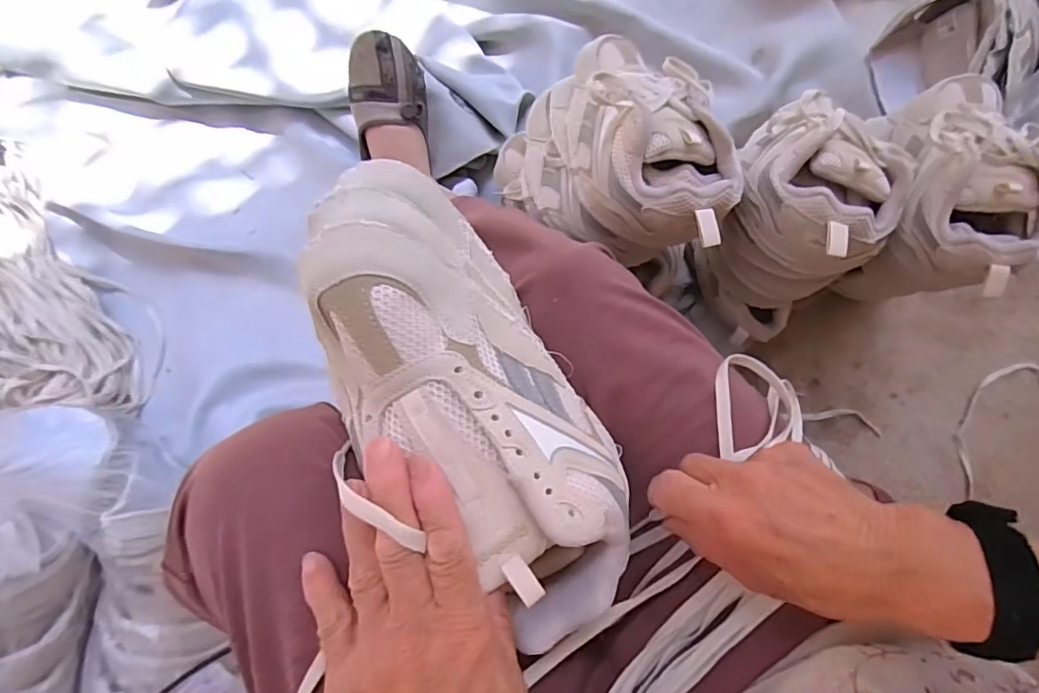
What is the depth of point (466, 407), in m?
0.25
